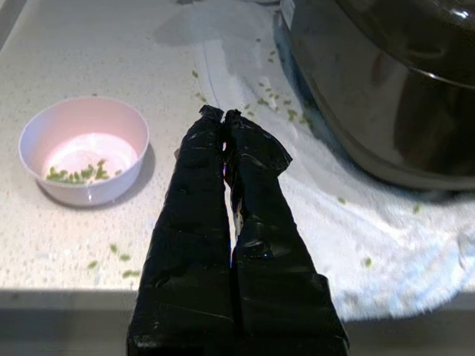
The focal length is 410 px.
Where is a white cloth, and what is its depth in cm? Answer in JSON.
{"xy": [398, 243], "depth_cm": 35.1}
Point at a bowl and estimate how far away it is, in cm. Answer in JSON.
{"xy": [85, 138], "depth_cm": 43.2}
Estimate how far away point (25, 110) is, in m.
0.47
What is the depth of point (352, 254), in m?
0.35
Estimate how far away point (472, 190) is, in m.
0.37
